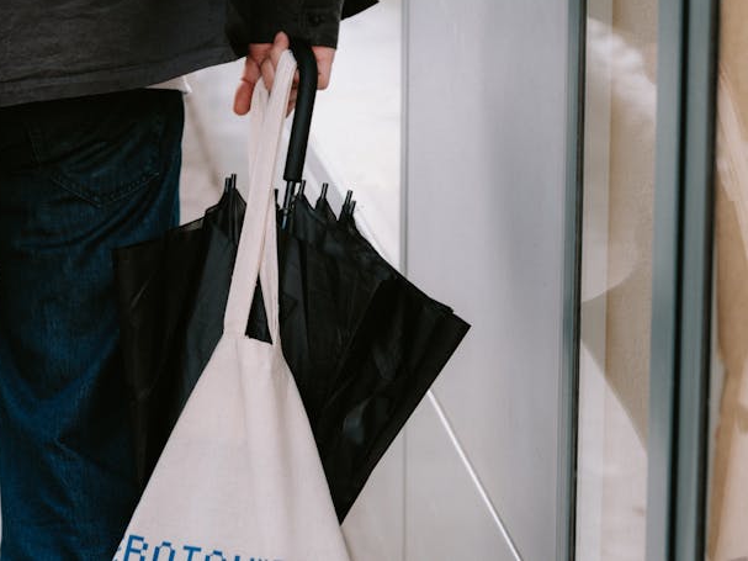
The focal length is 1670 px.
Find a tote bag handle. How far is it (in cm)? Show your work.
Position in the image: (261, 210)
Edges: (242, 335), (286, 52)
Apparent size = √((286 - 242)² + (335 - 52)²) = 286 px
Actual size ≈ 29.5 cm
Depth = focal length · actual size / apparent size = 1670 · 29.5 / 286 = 172.3 cm
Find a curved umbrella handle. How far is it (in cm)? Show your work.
Position in the image: (298, 122)
Edges: (288, 226), (306, 41)
Apparent size = √((306 - 288)² + (226 - 41)²) = 186 px
Actual size ≈ 19.3 cm
Depth = focal length · actual size / apparent size = 1670 · 19.3 / 186 = 173.3 cm
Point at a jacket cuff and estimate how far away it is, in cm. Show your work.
Position in the image: (297, 12)
Edges: (253, 12), (340, 14)
Apparent size = √((340 - 253)² + (14 - 12)²) = 87 px
Actual size ≈ 9.4 cm
Depth = focal length · actual size / apparent size = 1670 · 9.4 / 87 = 180.4 cm
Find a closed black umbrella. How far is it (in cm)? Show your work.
Position in the image: (321, 323)
Edges: (117, 268), (439, 371)
Apparent size = √((439 - 117)² + (371 - 268)²) = 338 px
Actual size ≈ 35.0 cm
Depth = focal length · actual size / apparent size = 1670 · 35.0 / 338 = 172.9 cm
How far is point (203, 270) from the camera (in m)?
1.787
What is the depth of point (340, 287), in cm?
170.9
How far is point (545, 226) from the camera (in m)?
1.802
